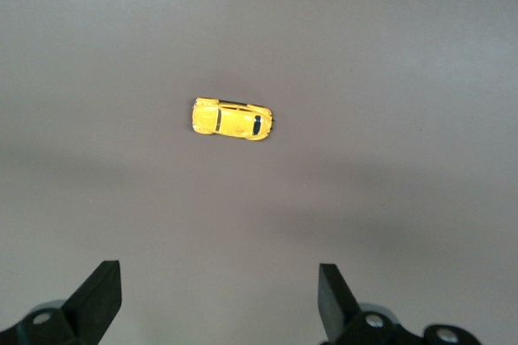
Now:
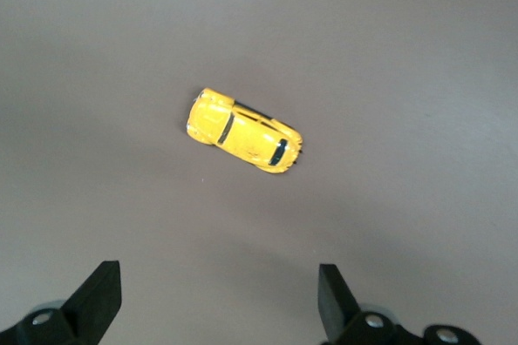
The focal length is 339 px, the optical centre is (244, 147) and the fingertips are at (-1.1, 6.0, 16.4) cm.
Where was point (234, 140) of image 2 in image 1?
[225, 125]
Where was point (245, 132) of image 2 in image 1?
[231, 119]
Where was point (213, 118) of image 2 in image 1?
[208, 115]
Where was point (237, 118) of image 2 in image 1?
[223, 111]
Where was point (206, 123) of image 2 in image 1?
[204, 120]
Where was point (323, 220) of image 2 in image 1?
[302, 164]
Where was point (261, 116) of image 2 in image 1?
[238, 105]
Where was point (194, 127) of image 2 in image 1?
[198, 125]
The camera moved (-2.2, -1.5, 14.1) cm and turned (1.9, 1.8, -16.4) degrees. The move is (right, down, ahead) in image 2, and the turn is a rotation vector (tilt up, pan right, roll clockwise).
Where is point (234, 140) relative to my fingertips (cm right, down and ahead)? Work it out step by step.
Match in image 1: (225, 125)
Lens distortion: small
Corrected for the turn = (225, 125) rotated by (-1.9, -1.8, 16.4) degrees = (220, 130)
Disparity in x = 220 - 234 = -14 px
Pixels from centre = 220 - 244 = -24 px
Depth = (focal length × move right - pixels from centre × move ahead) / disparity = (339 × (-2.2) - (-24) × 14.1) / (-14) = (-745.8 - (-338.4)) / (-14) = -407.4 / (-14) = 29.1 cm
Right of the camera = (x - centre x) × depth / focal length = (234 - 244) × 29.1 / 339 = -0.9 cm
Down from the camera = (y - centre y) × depth / focal length = (140 - 147) × 29.1 / 339 = -0.6 cm
Offset = (right, down, depth) - fingertips = (-0.9, -0.6, 29.1) - (-1.1, 6.0, 16.4) = (0.2, -6.6, 12.7) cm
Between the fingers? no
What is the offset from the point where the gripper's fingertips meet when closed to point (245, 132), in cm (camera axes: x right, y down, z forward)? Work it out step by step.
Match in image 1: (231, 119)
Lens distortion: small
Corrected for the turn = (231, 119) rotated by (-1.9, -1.8, 16.4) degrees = (227, 126)
Disparity in x = 227 - 245 = -18 px
Pixels from centre = 227 - 244 = -17 px
Depth = (focal length × move right - pixels from centre × move ahead) / disparity = (339 × (-2.2) - (-17) × 14.1) / (-18) = (-745.8 - (-239.7)) / (-18) = -506.1 / (-18) = 28.1 cm
Right of the camera = (x - centre x) × depth / focal length = (245 - 244) × 28.1 / 339 = 0.1 cm
Down from the camera = (y - centre y) × depth / focal length = (132 - 147) × 28.1 / 339 = -1.2 cm
Offset = (right, down, depth) - fingertips = (0.1, -1.2, 28.1) - (-1.1, 6.0, 16.4) = (1.2, -7.2, 11.7) cm
Between the fingers? no
